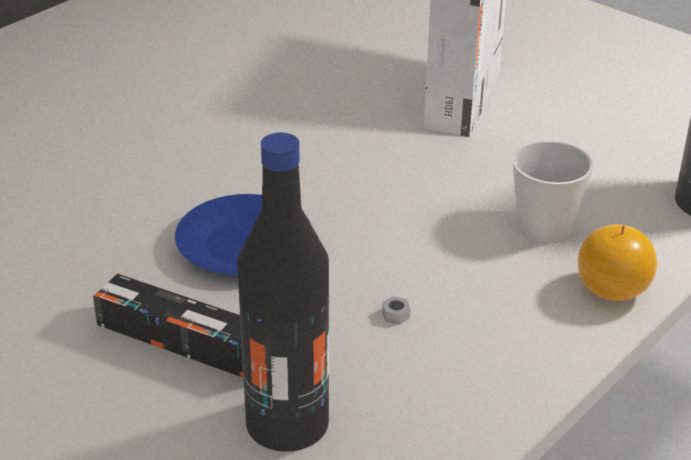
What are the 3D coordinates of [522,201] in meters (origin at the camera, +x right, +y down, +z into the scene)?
(0.192, -0.031, 1.337)

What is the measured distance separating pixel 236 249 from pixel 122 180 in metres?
0.199

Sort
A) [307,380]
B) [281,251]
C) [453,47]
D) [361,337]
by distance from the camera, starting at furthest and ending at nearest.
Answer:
[453,47] > [361,337] > [307,380] > [281,251]

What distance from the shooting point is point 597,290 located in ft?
4.112

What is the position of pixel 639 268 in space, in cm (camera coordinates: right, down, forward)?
(29.3, 3.8, 123.3)

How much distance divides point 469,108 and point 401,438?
0.529 meters

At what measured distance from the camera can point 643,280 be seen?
123.9 centimetres

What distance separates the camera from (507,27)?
1777 millimetres

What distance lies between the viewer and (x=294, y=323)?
101.6 cm

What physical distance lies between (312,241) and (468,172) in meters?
0.507

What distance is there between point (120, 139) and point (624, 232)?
633mm

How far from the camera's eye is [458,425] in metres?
1.131

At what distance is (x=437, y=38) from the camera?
1.470 metres

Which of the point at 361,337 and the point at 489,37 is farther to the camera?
the point at 489,37

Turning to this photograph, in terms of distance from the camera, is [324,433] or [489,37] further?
[489,37]

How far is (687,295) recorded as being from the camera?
4.226 ft

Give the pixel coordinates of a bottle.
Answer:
(284,310)

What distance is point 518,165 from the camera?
1.355 meters

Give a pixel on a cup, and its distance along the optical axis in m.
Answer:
(545, 200), 1.315 m
